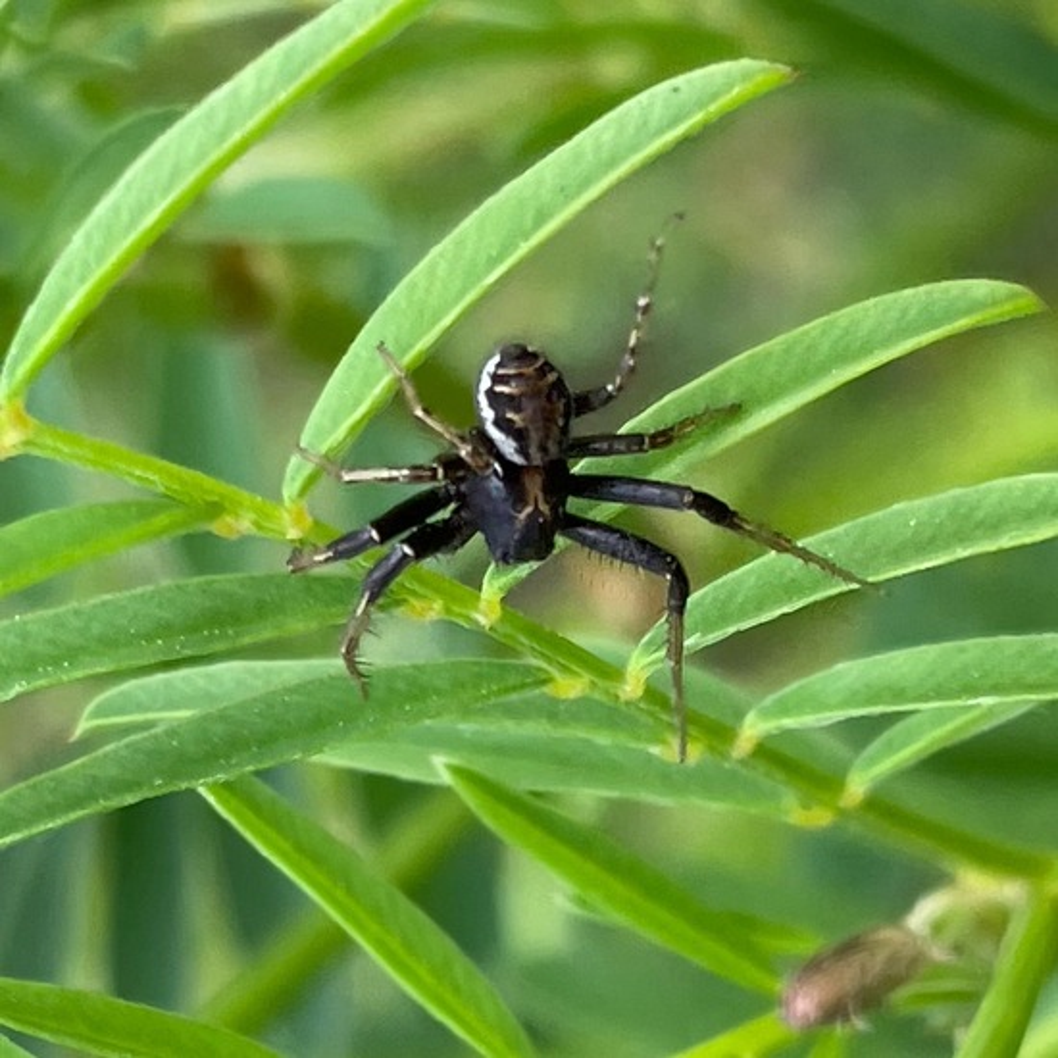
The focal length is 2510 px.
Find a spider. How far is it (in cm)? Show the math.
Pixel: (535, 491)
Opposite edges: (304, 456), (858, 578)
Size in the image = √((858 − 304)² + (578 − 456)²) = 567 px
Actual size ≈ 1.4 cm
Depth = focal length × actual size ÷ size in the image = 2510 × 1.4 ÷ 567 = 6.2 cm
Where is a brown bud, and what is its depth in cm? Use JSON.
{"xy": [853, 976], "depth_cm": 5.5}
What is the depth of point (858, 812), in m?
0.056
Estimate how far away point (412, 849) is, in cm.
8.0
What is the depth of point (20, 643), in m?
0.047
